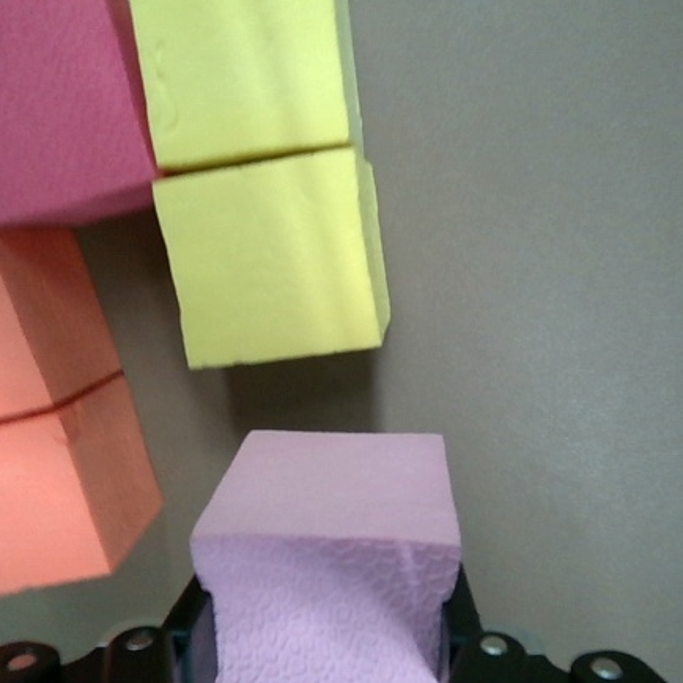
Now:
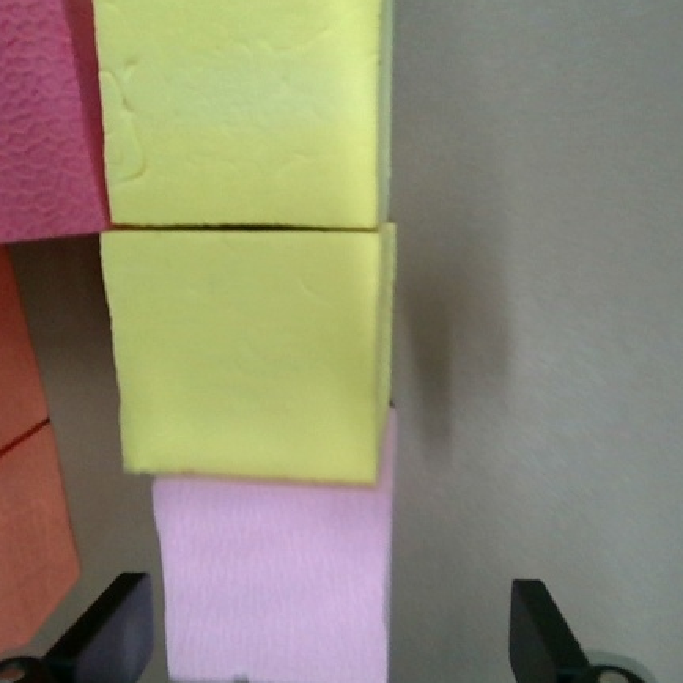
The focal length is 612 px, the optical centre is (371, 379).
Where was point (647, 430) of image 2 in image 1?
[609, 295]
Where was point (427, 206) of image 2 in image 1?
[395, 141]
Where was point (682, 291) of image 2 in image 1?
[613, 173]
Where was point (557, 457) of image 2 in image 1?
[539, 331]
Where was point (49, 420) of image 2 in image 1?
[122, 371]
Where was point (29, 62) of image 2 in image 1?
[89, 62]
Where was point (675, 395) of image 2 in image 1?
[626, 261]
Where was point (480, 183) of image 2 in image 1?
[434, 114]
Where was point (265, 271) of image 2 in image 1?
[274, 184]
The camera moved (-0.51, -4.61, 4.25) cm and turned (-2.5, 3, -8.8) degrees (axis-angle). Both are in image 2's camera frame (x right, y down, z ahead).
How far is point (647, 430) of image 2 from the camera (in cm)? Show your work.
Same point in image 1: (609, 295)
Lens distortion: small
With the camera's turn undone = (609, 295) rotated by (2.5, -3, 8.8) degrees = (586, 304)
Parallax in y = 304 - 430 = -126 px
Pixels from centre = 304 - 379 = -75 px
Depth = (focal length × move down - pixels from centre × move ahead) / parallax = (612 × (-4.61) - (-75) × 4.25) / (-126) = (-2821.32 - (-318.75)) / (-126) = -2502.57 / (-126) = 19.9 cm
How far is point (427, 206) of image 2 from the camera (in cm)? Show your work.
Same point in image 1: (395, 141)
Lens distortion: small
With the camera's turn undone = (395, 141) rotated by (2.5, -3, 8.8) degrees = (402, 115)
Parallax in y = 115 - 206 = -91 px
Pixels from centre = 115 - 379 = -264 px
Depth = (focal length × move down - pixels from centre × move ahead) / parallax = (612 × (-4.61) - (-264) × 4.25) / (-91) = (-2821.32 - (-1122)) / (-91) = -1699.32 / (-91) = 18.7 cm
